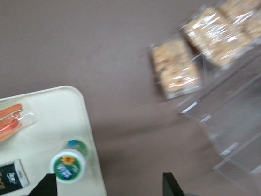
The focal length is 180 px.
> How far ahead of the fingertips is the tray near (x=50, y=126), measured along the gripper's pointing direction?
approximately 20.7 centimeters
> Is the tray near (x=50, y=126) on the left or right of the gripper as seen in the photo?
left
